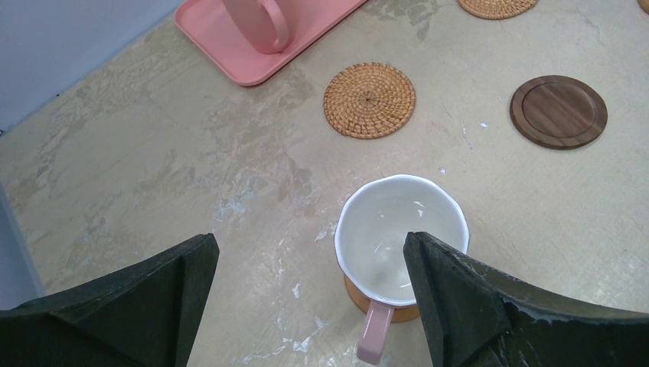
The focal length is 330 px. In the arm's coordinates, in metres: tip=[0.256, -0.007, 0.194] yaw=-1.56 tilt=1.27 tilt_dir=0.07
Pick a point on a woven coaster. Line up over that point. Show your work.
Woven coaster: pixel (370, 91)
Spot straight below the gripper: (336, 269)
Error right in the picture ≈ 0.025 m
Error up in the picture ≈ 0.227 m
Picture right, in the arm's axes = (cos(yaw), sin(yaw)) = (cos(-1.56), sin(-1.56)) = (0.011, -1.000)
Picture up, in the arm's axes = (-sin(yaw), cos(yaw)) = (1.000, 0.011)
Move = error right · picture right + error up · picture up = 0.025 · (0.011, -1.000) + 0.227 · (1.000, 0.011) = (0.227, -0.023) m
Goal = tip + move = (0.256, -0.007) + (0.227, -0.023) = (0.483, -0.030) m
Distance to move = √(0.227² + (-0.023)²) = 0.228 m
Lined up before the move (within 0.02 m)? 0.228 ≥ 0.02, so no
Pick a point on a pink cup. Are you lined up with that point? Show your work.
Pink cup: pixel (264, 19)
Spot straight below the gripper: (336, 269)
Error right in the picture ≈ -0.087 m
Error up in the picture ≈ 0.293 m
Picture right, in the arm's axes = (cos(yaw), sin(yaw)) = (cos(-1.56), sin(-1.56)) = (0.011, -1.000)
Picture up, in the arm's axes = (-sin(yaw), cos(yaw)) = (1.000, 0.011)
Move = error right · picture right + error up · picture up = -0.087 · (0.011, -1.000) + 0.293 · (1.000, 0.011) = (0.292, 0.090) m
Goal = tip + move = (0.256, -0.007) + (0.292, 0.090) = (0.548, 0.083) m
Distance to move = √(0.292² + 0.090²) = 0.306 m
Lined up (within 0.02 m)? 0.306 ≥ 0.02, so no
